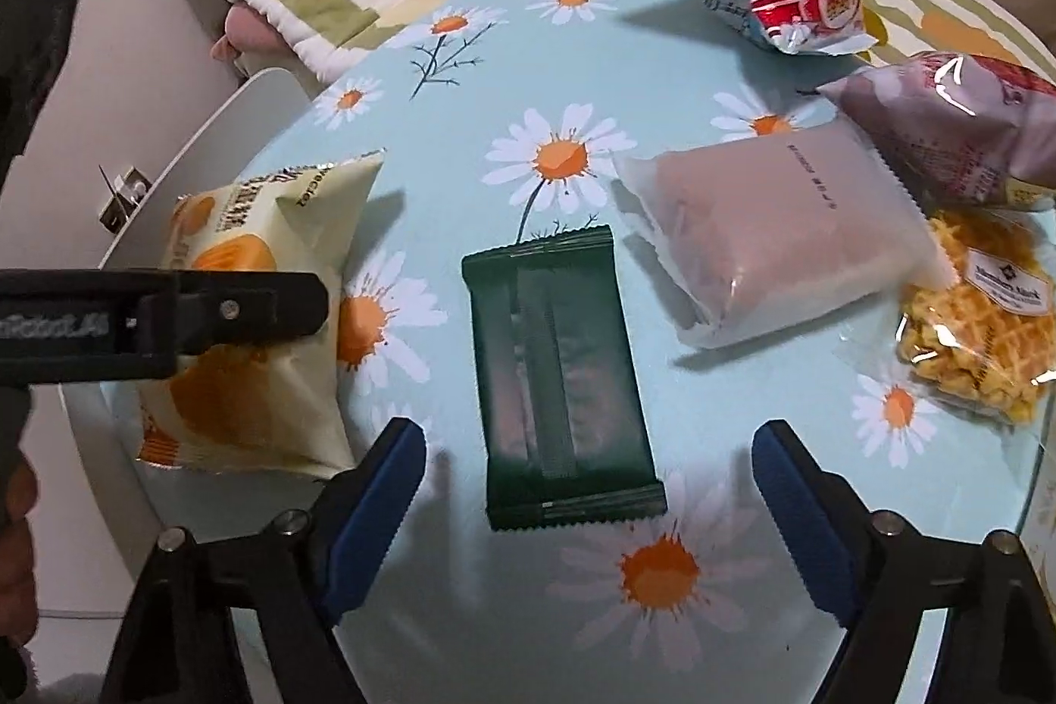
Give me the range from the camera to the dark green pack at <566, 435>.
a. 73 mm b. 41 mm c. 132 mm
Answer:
c. 132 mm
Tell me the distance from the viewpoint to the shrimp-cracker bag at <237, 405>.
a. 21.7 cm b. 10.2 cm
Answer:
b. 10.2 cm
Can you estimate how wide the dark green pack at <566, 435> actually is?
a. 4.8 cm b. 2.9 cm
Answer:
a. 4.8 cm
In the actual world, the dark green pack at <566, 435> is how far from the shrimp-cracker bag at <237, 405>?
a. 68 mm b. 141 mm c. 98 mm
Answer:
c. 98 mm
